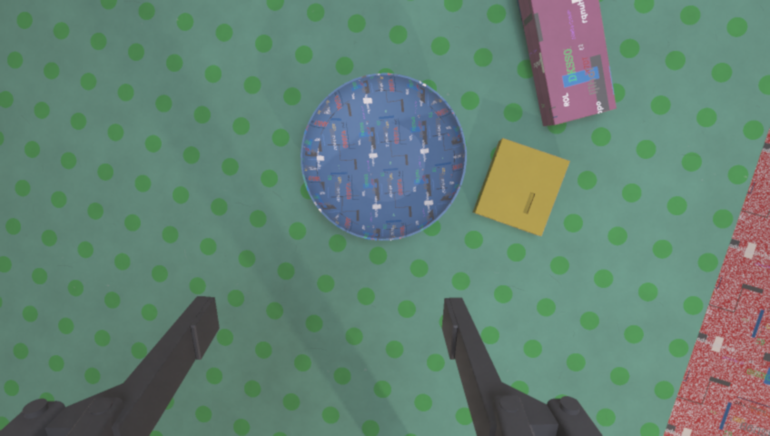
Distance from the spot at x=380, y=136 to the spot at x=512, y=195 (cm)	17.1
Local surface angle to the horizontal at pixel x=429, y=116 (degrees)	40
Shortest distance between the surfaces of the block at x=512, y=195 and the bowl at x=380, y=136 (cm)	3.4
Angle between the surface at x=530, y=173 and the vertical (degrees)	90
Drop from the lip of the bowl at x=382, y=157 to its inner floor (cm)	5.1
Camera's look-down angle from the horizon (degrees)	85
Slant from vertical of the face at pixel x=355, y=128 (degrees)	63
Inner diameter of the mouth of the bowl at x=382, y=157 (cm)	17.9
